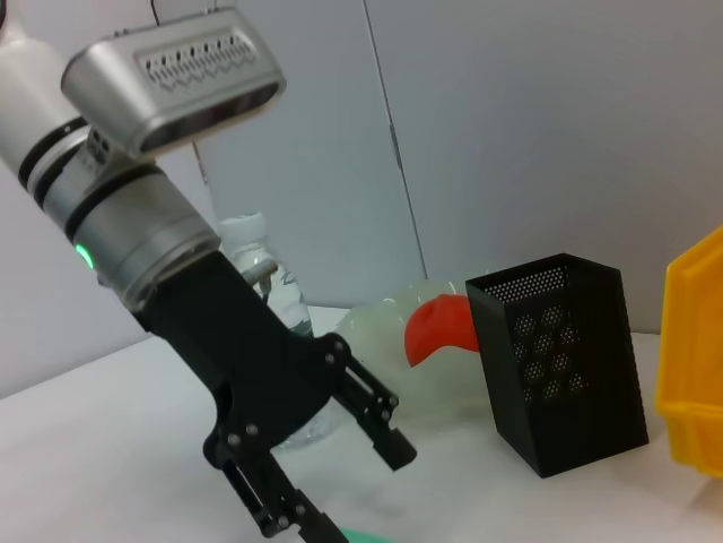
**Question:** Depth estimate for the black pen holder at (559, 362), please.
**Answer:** 39.3 centimetres

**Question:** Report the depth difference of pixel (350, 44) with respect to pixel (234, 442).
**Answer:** 41.5 centimetres

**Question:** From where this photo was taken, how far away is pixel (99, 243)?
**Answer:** 32.1 centimetres

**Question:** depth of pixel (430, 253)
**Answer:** 73.5 centimetres

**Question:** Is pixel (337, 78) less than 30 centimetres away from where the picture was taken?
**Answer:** no

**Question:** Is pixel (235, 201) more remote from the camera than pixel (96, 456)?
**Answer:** yes

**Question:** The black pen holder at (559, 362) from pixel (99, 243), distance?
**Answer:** 25.4 centimetres

